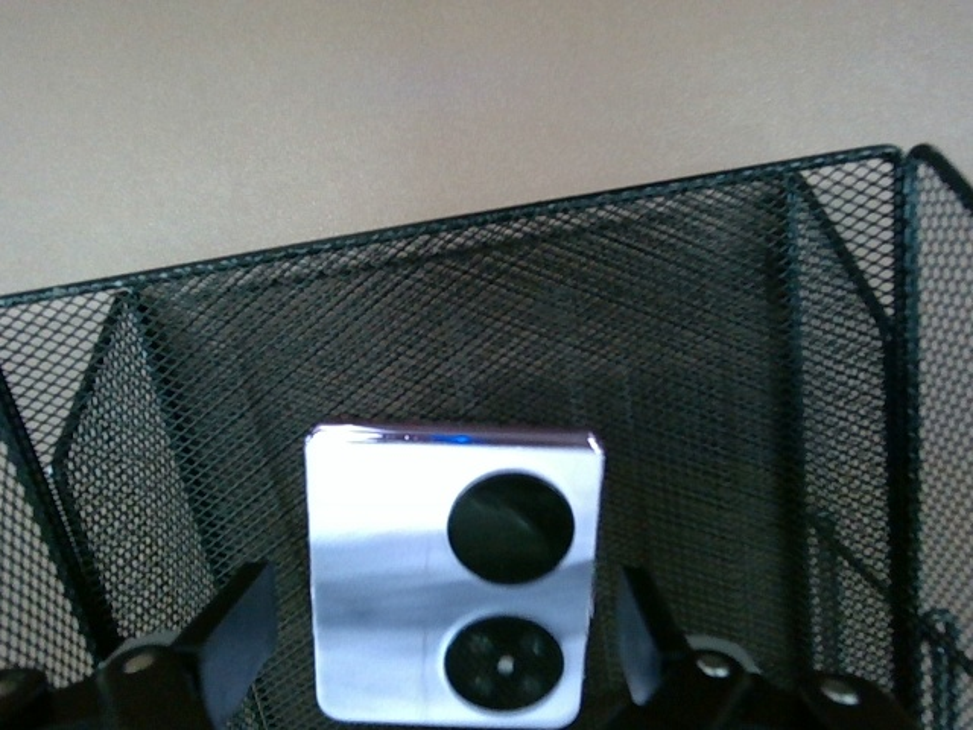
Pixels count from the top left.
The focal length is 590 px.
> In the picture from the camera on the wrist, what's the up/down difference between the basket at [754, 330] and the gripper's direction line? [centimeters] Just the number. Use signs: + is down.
-6.6
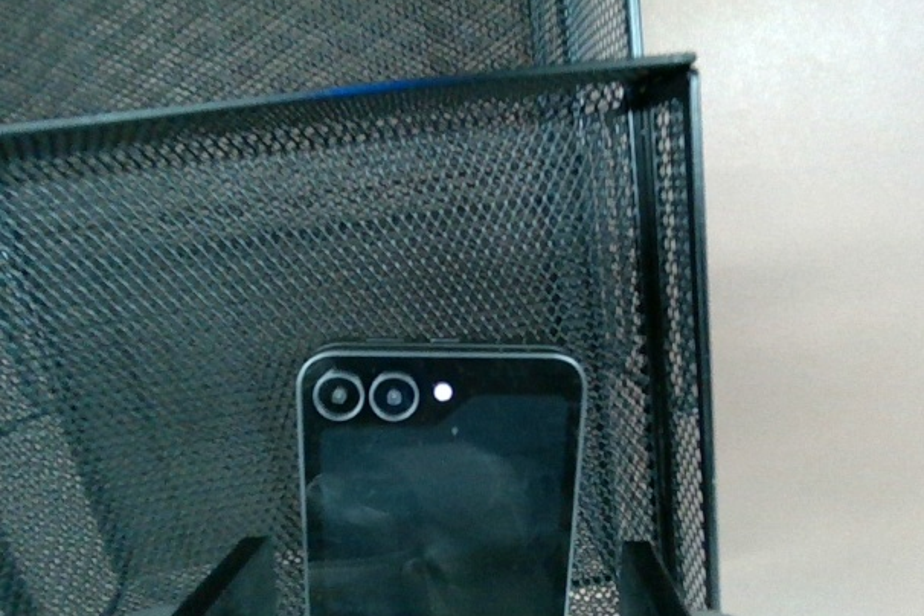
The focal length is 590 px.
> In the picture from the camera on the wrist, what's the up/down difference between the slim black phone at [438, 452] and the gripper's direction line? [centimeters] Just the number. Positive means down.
-3.3
